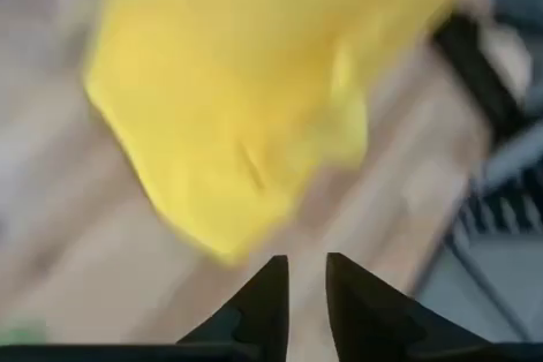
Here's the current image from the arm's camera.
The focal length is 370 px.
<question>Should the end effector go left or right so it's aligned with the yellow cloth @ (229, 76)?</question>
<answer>left</answer>
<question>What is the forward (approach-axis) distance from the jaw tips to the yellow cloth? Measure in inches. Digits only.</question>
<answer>12.8</answer>
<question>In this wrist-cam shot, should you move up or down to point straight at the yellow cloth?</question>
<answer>up</answer>
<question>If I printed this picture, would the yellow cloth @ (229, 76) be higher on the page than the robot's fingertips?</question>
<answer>yes</answer>
